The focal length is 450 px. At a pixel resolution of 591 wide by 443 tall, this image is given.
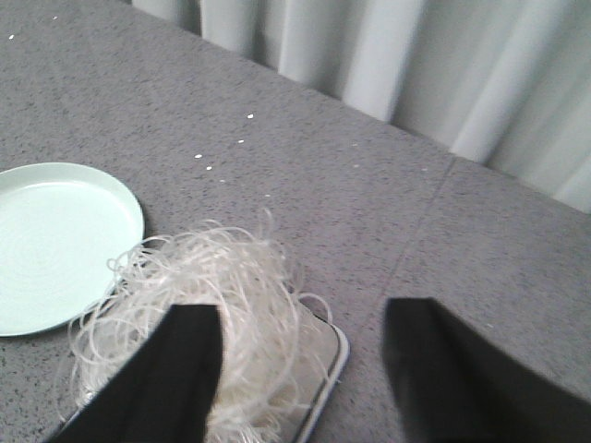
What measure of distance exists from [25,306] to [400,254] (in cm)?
35.0

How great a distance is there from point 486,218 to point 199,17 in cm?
51.3

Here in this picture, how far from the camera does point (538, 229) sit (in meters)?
0.516

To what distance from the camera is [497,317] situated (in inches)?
17.32

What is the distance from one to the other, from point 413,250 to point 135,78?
0.412 metres

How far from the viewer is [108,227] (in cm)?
44.5

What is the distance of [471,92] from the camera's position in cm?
53.8

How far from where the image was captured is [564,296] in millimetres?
463

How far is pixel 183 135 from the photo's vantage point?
542mm

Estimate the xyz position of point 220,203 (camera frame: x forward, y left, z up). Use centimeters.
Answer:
(48.4, 7.7, 0.8)

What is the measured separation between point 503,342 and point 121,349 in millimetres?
333

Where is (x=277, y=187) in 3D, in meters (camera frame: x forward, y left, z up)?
(0.509, 0.017, 0.026)

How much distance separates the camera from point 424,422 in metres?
0.082

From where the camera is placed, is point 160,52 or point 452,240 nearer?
point 452,240

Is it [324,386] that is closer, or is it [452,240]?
[324,386]

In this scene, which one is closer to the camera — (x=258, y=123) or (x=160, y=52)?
(x=258, y=123)

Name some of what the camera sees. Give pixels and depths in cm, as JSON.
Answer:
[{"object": "scale", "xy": [328, 354], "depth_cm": 35.8}]

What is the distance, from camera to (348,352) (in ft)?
1.254
